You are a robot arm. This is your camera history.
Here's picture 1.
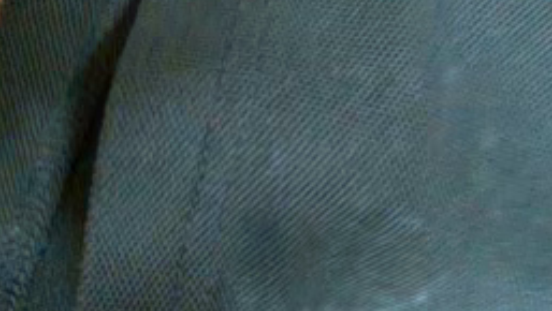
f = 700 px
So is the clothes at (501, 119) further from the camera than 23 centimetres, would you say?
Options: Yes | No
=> No
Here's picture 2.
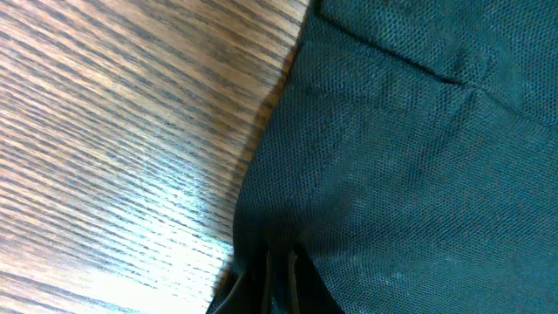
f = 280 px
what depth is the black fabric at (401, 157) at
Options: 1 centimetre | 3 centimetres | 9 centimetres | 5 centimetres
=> 9 centimetres
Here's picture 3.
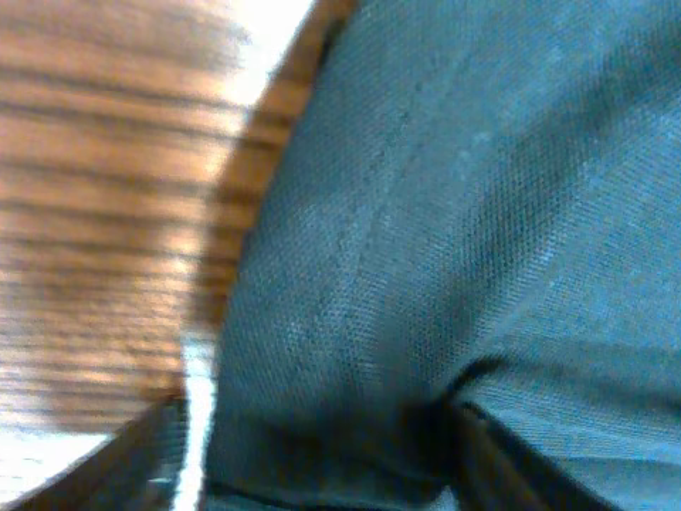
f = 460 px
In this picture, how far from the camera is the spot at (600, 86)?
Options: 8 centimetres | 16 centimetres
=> 8 centimetres
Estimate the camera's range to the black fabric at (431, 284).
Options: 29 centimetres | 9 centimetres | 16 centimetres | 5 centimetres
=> 9 centimetres
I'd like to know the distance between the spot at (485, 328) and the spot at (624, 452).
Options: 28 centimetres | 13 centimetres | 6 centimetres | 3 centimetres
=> 6 centimetres
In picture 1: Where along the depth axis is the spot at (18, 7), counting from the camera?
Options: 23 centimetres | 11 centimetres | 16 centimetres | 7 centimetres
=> 11 centimetres
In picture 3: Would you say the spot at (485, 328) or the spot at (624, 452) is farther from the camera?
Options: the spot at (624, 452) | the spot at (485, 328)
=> the spot at (624, 452)
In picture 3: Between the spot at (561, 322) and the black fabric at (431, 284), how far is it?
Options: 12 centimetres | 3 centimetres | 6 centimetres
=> 3 centimetres
